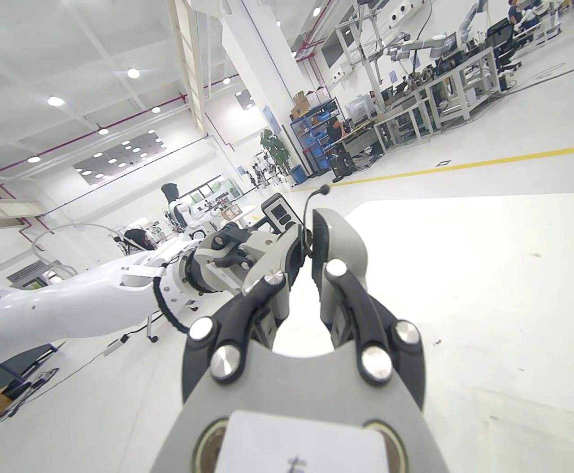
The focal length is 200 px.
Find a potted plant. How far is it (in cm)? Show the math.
Pixel: (271, 143)
Endpoints: (262, 132), (290, 169)
Span in pixels = √((290 - 262)² + (169 - 132)²) = 46 px
Actual span ≈ 126.6 cm
Distance = focal length × actual span / span in pixels = 200 × 126.6 / 46 = 550.4 cm
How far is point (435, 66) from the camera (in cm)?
342.9
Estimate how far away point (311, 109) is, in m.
4.151
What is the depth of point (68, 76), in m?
3.775
